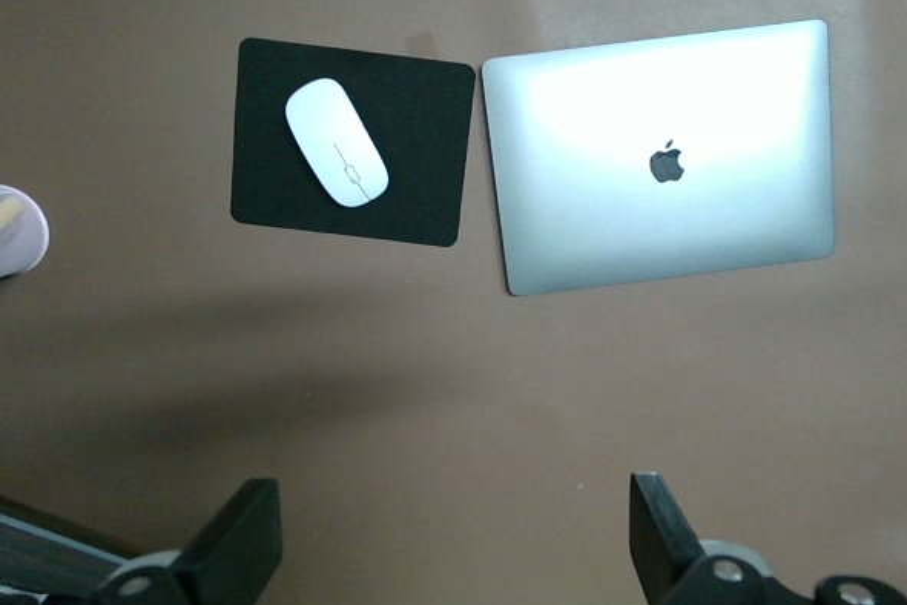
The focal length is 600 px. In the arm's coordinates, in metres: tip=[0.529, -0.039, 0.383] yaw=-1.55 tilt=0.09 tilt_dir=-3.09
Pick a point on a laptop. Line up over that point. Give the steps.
Laptop: at (669, 157)
Where the gripper would land: (483, 257)
Gap right in the picture: about 0.168 m
Gap up in the picture: about 0.087 m
Picture right, in the arm's axes = (cos(yaw), sin(yaw)) = (cos(-1.55), sin(-1.55)) = (0.021, -1.000)
Picture up, in the arm's axes = (-sin(yaw), cos(yaw)) = (1.000, 0.021)
Move = gap right * picture right + gap up * picture up = 0.168 * (0.021, -1.000) + 0.087 * (1.000, 0.021) = (0.091, -0.166) m
Goal = tip + move = (0.529, -0.039) + (0.091, -0.166) = (0.620, -0.205) m
Distance to move = sqrt(0.091^2 + (-0.166)^2) = 0.189 m
Already lined up (within 0.02 m)? 0.189 >= 0.02, so no
